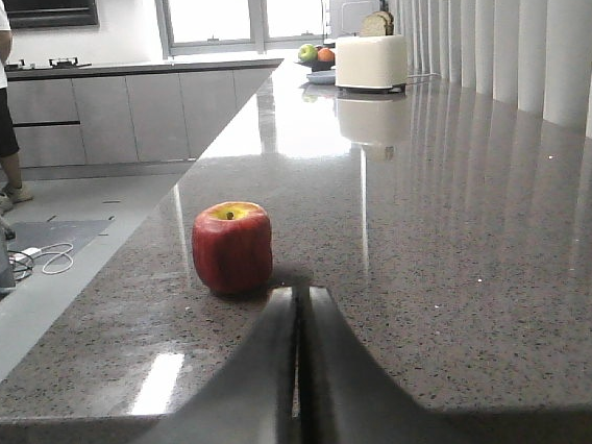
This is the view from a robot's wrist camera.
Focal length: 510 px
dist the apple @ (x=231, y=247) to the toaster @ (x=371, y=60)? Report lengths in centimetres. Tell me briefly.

About 135 centimeters.

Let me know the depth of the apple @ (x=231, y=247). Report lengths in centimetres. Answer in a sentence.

Its depth is about 41 centimeters.

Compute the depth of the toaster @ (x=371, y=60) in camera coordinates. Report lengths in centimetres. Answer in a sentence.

Its depth is about 161 centimeters.

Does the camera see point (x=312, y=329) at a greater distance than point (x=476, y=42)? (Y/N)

N.

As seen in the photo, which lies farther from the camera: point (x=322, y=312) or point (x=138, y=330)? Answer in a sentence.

It's point (x=138, y=330).

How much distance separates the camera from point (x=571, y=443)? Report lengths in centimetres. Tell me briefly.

About 30 centimeters from the camera.

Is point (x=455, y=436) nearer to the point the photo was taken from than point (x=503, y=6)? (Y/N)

Y.

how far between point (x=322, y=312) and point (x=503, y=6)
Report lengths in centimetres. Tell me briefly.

Estimated: 139 centimeters.

